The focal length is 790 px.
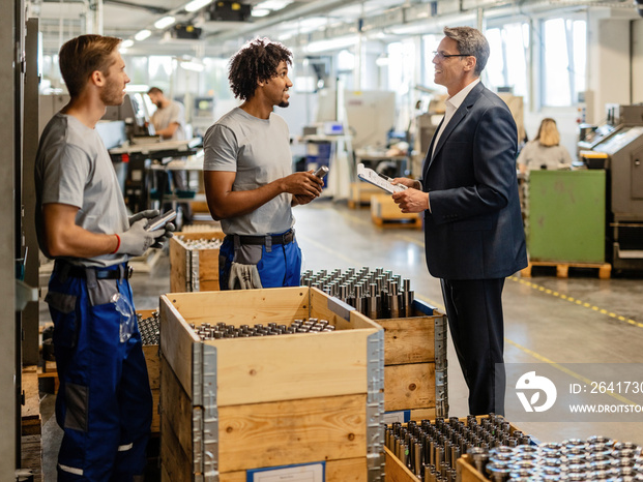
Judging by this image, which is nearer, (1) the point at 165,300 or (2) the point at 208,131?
(1) the point at 165,300

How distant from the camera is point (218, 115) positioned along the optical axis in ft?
67.2

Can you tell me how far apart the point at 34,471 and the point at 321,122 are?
1366 centimetres

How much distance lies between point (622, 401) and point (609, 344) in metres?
1.23

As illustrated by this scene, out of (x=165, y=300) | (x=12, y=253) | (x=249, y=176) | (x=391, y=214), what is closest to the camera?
(x=12, y=253)

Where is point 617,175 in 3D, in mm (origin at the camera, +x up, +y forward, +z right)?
(644, 7742, 2900)

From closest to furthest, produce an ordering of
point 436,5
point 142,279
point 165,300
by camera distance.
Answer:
point 165,300
point 142,279
point 436,5

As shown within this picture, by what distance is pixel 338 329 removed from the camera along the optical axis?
8.82ft

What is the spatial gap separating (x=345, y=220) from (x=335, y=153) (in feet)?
8.56

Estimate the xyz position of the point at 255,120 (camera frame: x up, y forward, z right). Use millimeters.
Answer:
(504, 3322, -277)

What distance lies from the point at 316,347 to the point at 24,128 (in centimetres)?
224

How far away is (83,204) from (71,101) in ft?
1.10

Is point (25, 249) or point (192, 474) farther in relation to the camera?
point (25, 249)

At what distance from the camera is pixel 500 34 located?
17281mm

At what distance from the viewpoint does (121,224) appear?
265 centimetres

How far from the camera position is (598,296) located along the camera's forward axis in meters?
7.23

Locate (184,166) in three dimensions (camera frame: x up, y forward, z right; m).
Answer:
(0.99, 10.52, -1.81)

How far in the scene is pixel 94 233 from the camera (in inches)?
99.2

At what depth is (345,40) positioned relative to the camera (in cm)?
2043

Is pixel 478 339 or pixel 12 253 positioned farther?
pixel 478 339

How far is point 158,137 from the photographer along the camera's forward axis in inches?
354

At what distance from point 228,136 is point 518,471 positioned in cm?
177

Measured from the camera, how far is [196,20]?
17.4 meters
